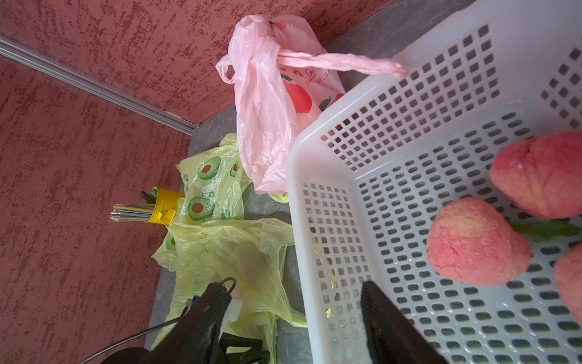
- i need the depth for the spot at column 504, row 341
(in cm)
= 18.0
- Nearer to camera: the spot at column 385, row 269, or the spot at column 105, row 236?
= spot at column 385, row 269
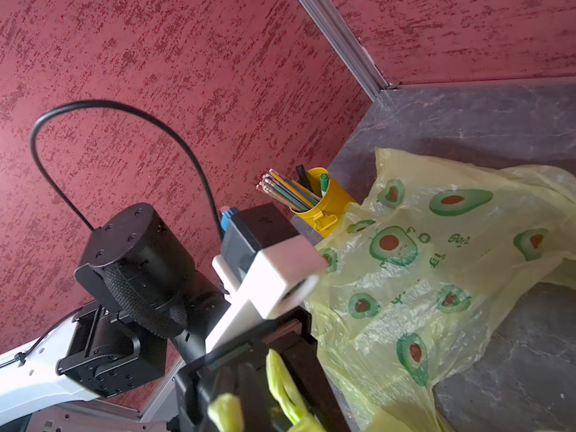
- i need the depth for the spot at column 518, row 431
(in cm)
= 35.1
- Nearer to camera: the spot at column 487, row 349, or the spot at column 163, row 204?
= spot at column 487, row 349
